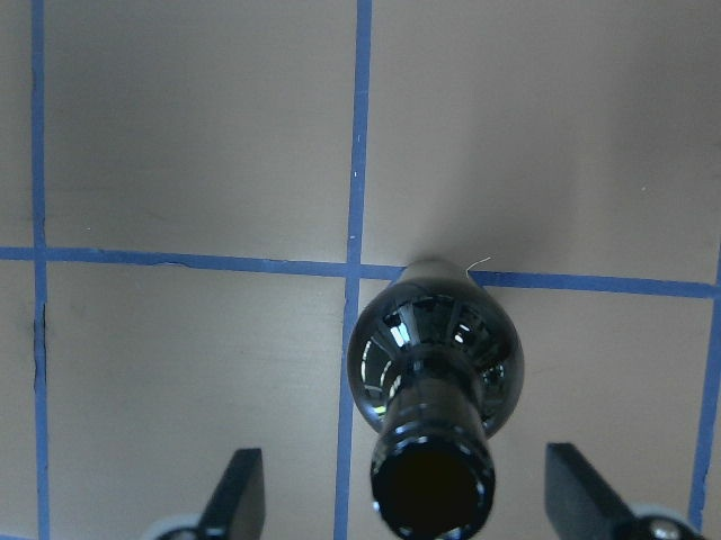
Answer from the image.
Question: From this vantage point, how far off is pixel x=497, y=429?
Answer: I'd say 21 centimeters.

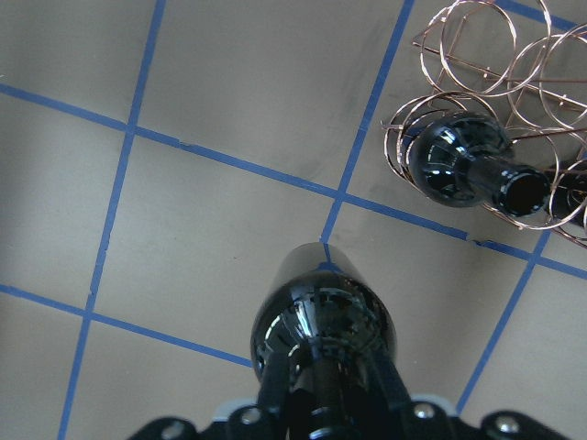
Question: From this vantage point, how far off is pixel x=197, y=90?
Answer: I'd say 46 centimeters.

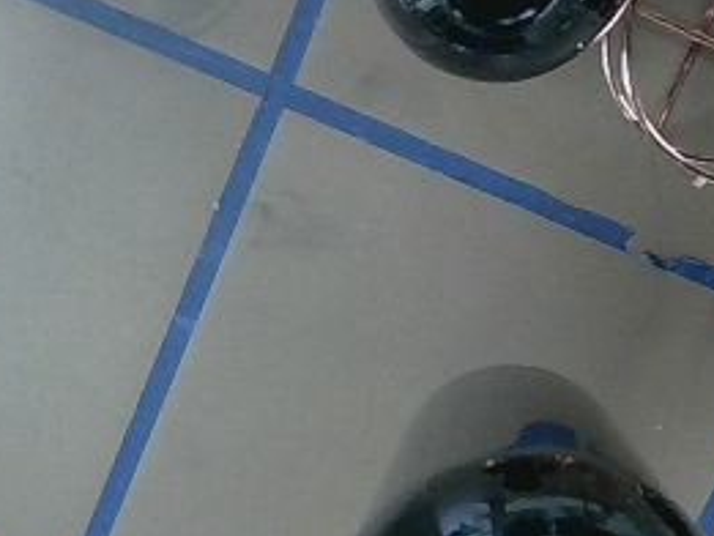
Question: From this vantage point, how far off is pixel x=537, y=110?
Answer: I'd say 50 centimeters.

